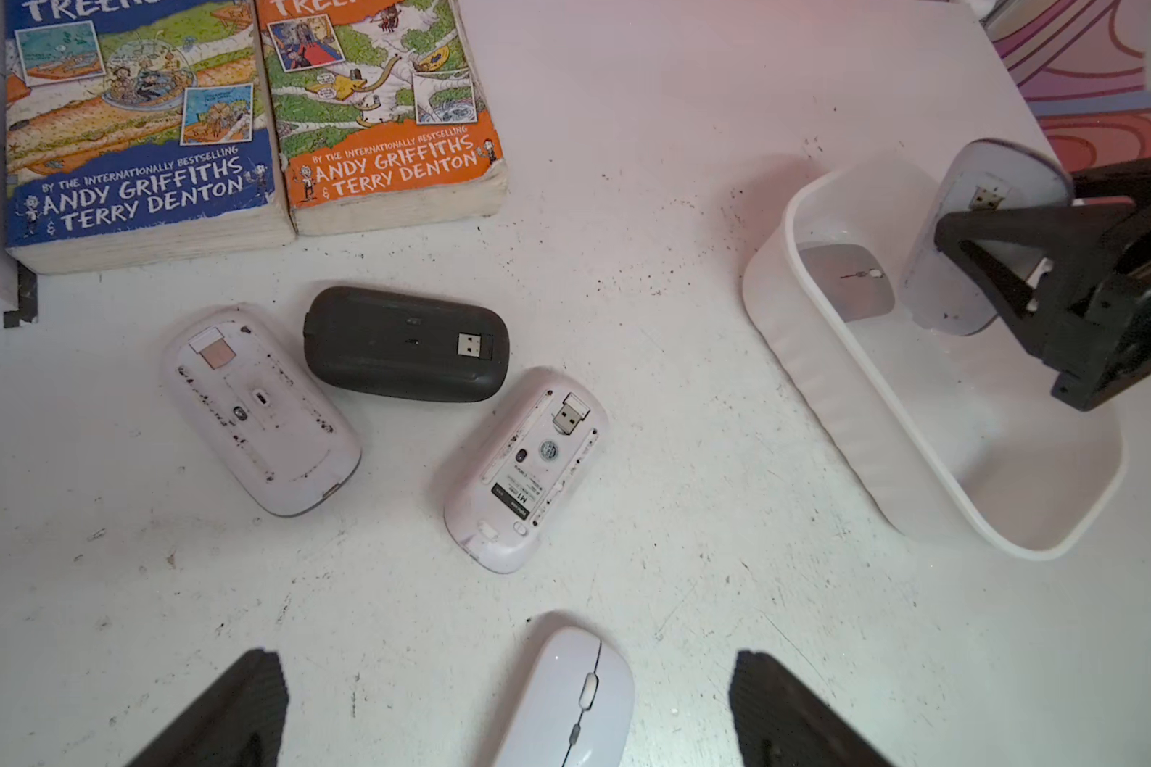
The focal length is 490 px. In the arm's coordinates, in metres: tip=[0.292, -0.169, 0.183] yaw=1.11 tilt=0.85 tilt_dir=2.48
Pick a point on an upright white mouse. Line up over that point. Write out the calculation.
Upright white mouse: pixel (555, 739)
Spot straight below the gripper: (451, 629)
Gap right in the picture: about 0.049 m
Gap up in the picture: about -0.044 m
Picture right, in the arm's axes = (cos(yaw), sin(yaw)) = (cos(1.11), sin(1.11)) = (0.445, 0.896)
Picture up, in the arm's axes = (-sin(yaw), cos(yaw)) = (-0.896, 0.445)
Move = gap right * picture right + gap up * picture up = 0.049 * (0.445, 0.896) + (-0.044) * (-0.896, 0.445) = (0.061, 0.024) m
New position = tip + move = (0.292, -0.169) + (0.061, 0.024) = (0.353, -0.145) m
Distance to move = sqrt(0.061^2 + 0.024^2) = 0.066 m
Lined up to begin with (within 0.02 m)? 0.066 >= 0.02, so no
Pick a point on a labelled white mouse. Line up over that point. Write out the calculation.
Labelled white mouse: pixel (522, 469)
Spot straight below the gripper: (451, 629)
Gap right in the picture: about 0.032 m
Gap up in the picture: about 0.075 m
Picture right, in the arm's axes = (cos(yaw), sin(yaw)) = (cos(1.11), sin(1.11)) = (0.445, 0.896)
Picture up, in the arm's axes = (-sin(yaw), cos(yaw)) = (-0.896, 0.445)
Move = gap right * picture right + gap up * picture up = 0.032 * (0.445, 0.896) + 0.075 * (-0.896, 0.445) = (-0.053, 0.062) m
New position = tip + move = (0.292, -0.169) + (-0.053, 0.062) = (0.239, -0.107) m
Distance to move = sqrt((-0.053)^2 + 0.062^2) = 0.082 m
Lined up to begin with (within 0.02 m)? 0.082 >= 0.02, so no
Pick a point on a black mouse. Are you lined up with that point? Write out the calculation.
Black mouse: pixel (405, 345)
Spot straight below the gripper: (451, 629)
Gap right in the picture: about -0.034 m
Gap up in the picture: about 0.136 m
Picture right, in the arm's axes = (cos(yaw), sin(yaw)) = (cos(1.11), sin(1.11)) = (0.445, 0.896)
Picture up, in the arm's axes = (-sin(yaw), cos(yaw)) = (-0.896, 0.445)
Move = gap right * picture right + gap up * picture up = -0.034 * (0.445, 0.896) + 0.136 * (-0.896, 0.445) = (-0.137, 0.030) m
New position = tip + move = (0.292, -0.169) + (-0.137, 0.030) = (0.155, -0.139) m
Distance to move = sqrt((-0.137)^2 + 0.030^2) = 0.140 m
Lined up (within 0.02 m)? 0.140 >= 0.02, so no
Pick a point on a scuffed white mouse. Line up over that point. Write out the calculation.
Scuffed white mouse: pixel (262, 407)
Spot straight below the gripper: (451, 629)
Gap right in the picture: about -0.100 m
Gap up in the picture: about 0.099 m
Picture right, in the arm's axes = (cos(yaw), sin(yaw)) = (cos(1.11), sin(1.11)) = (0.445, 0.896)
Picture up, in the arm's axes = (-sin(yaw), cos(yaw)) = (-0.896, 0.445)
Move = gap right * picture right + gap up * picture up = -0.100 * (0.445, 0.896) + 0.099 * (-0.896, 0.445) = (-0.133, -0.046) m
New position = tip + move = (0.292, -0.169) + (-0.133, -0.046) = (0.159, -0.215) m
Distance to move = sqrt((-0.133)^2 + (-0.046)^2) = 0.141 m
Lined up to begin with (within 0.02 m)? 0.141 >= 0.02, so no
